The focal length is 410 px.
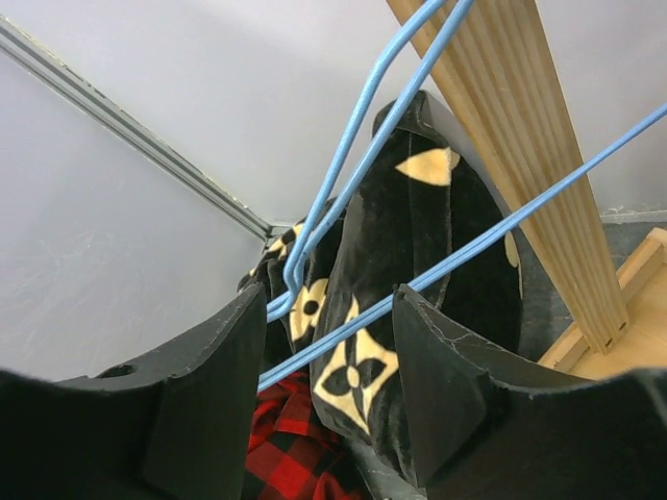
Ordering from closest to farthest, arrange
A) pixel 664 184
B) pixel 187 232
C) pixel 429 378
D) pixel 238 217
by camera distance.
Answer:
1. pixel 429 378
2. pixel 664 184
3. pixel 187 232
4. pixel 238 217

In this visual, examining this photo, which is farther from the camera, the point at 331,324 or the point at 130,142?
the point at 130,142

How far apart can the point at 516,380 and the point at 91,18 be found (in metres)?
0.641

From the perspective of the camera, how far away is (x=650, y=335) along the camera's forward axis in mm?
426

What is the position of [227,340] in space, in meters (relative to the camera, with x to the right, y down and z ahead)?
(-0.024, 0.020, 0.094)

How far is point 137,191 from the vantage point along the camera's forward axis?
2.436 ft

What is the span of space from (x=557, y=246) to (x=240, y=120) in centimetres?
47.9

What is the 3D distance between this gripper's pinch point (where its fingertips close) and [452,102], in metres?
0.097

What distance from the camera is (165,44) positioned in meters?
0.507

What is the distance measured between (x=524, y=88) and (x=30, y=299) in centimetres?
72.1

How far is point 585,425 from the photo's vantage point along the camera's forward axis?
0.043 metres

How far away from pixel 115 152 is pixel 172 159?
9.9 centimetres

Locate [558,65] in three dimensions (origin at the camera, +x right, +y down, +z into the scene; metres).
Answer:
(0.199, -0.165, 0.356)

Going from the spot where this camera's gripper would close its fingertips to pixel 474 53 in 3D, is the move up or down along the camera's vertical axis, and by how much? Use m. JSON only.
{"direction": "up", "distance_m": 0.093}

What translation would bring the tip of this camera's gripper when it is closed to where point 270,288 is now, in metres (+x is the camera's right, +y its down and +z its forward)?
(-0.095, 0.040, 0.479)

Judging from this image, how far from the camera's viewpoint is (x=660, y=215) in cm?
47.5

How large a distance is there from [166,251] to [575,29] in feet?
2.356

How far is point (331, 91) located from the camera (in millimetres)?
479

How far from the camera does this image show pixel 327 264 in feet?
2.009

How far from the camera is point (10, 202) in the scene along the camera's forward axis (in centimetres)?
60.1

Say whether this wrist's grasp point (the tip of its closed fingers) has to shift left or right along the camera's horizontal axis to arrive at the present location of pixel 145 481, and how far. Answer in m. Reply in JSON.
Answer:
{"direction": "left", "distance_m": 0.026}

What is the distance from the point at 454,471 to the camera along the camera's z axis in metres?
0.078

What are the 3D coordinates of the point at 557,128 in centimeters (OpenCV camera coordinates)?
(11.3, -6.2, 20.5)

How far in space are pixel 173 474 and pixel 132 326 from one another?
75.8 centimetres

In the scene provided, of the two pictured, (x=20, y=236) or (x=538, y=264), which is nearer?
(x=538, y=264)

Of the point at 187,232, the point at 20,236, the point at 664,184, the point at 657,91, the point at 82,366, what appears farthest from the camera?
the point at 187,232

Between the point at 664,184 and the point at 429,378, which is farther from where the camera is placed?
the point at 664,184
